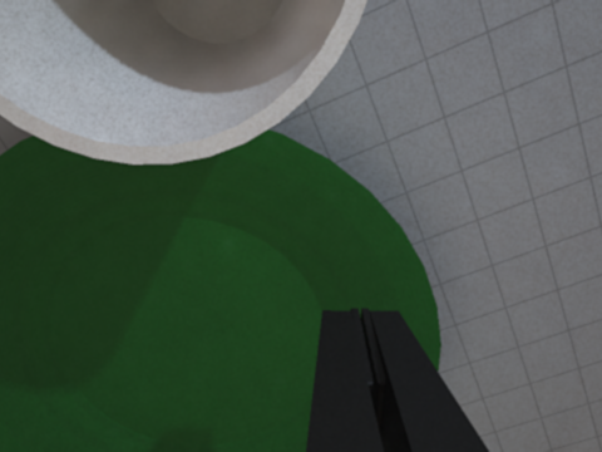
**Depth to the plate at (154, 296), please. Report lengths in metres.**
0.193m

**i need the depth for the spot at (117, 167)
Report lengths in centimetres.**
16.3cm

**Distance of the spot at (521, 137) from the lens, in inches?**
6.8in

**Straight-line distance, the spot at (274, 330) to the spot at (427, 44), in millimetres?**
118mm

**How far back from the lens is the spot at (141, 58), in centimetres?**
12.2cm

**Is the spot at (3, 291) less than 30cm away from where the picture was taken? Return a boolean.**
True

